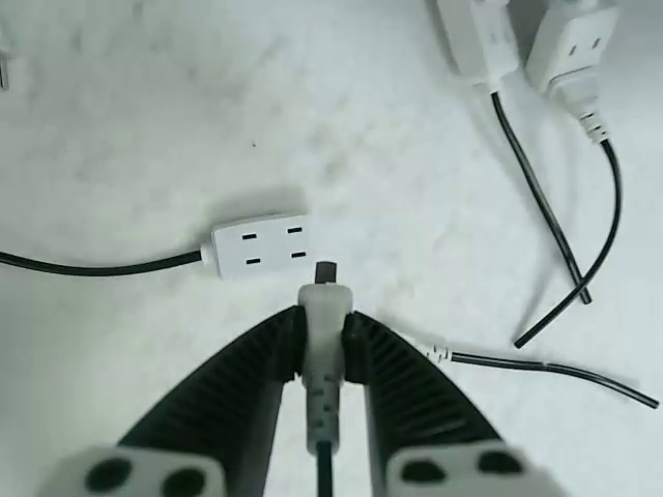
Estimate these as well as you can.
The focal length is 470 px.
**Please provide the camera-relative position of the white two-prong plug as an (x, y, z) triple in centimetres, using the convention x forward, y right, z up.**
13.3, 0.0, -1.6

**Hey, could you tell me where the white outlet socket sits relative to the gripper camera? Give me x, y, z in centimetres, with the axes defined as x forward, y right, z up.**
24.5, -3.5, -0.2

